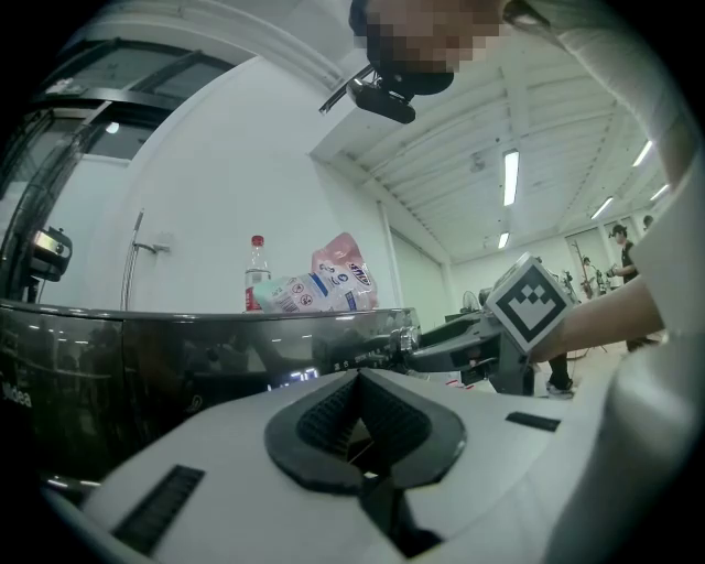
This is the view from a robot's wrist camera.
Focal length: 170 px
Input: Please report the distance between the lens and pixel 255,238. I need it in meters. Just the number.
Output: 0.38
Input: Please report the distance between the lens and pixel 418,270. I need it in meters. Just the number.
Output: 3.20
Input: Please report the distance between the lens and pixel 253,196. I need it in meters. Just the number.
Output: 0.84
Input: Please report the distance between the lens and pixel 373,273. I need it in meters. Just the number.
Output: 1.63
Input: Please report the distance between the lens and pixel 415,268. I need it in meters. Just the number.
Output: 3.15
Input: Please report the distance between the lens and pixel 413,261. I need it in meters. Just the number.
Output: 3.16
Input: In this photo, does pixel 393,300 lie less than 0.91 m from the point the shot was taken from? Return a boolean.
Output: False
